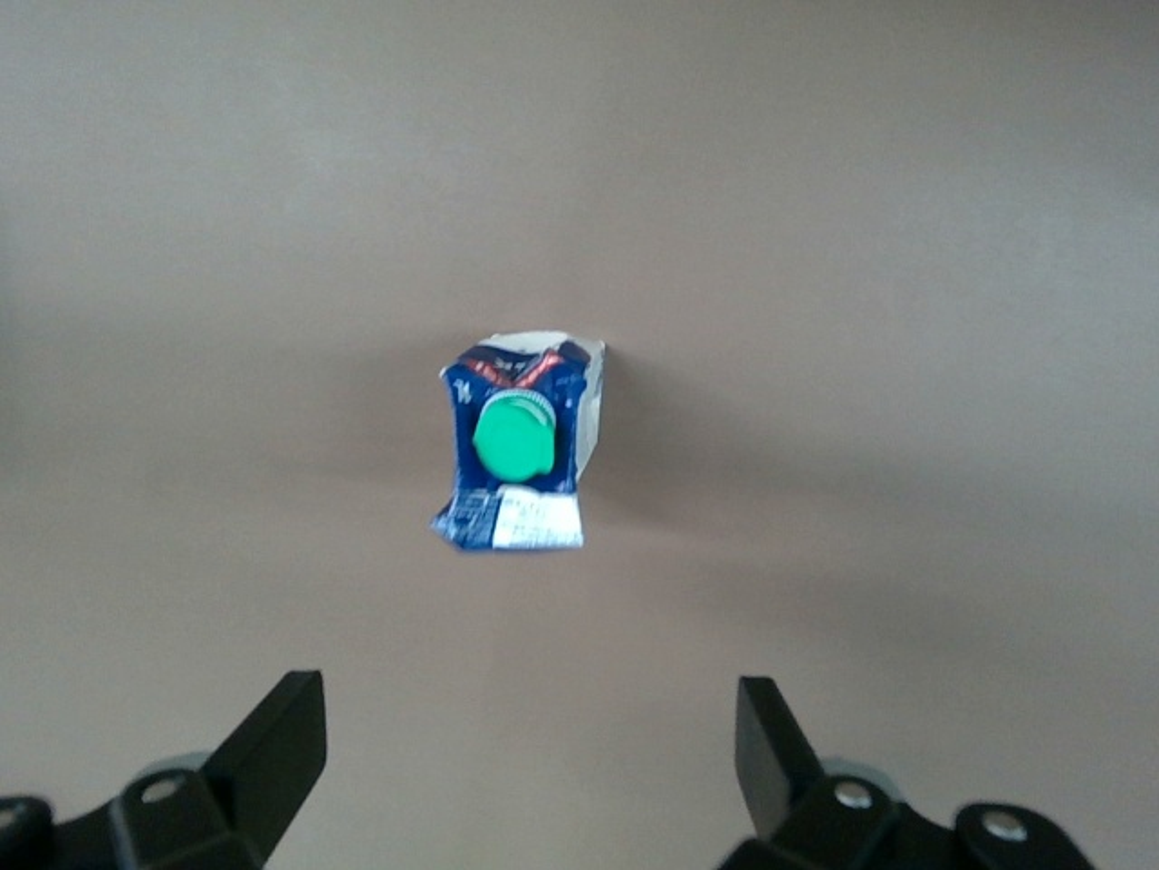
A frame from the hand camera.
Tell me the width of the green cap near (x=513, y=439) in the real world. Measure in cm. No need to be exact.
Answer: The green cap near (x=513, y=439): about 3 cm.
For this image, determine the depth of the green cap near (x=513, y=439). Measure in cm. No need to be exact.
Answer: About 27 cm.
